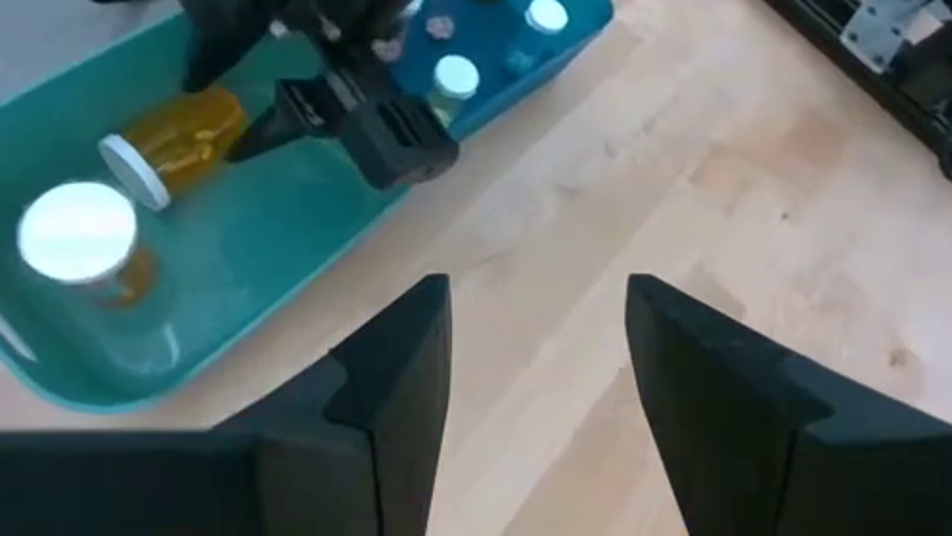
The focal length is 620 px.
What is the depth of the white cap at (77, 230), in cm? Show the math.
Real size ≈ 4.6 cm
Endpoints: (77, 182), (77, 284)
Size in pixels = 284 - 182 = 102 px
Distance = focal length * real size / size in pixels = 620 * 4.6 / 102 = 28.0 cm
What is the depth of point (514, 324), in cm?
38.1
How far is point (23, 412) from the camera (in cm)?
29.1
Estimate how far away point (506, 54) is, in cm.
46.3
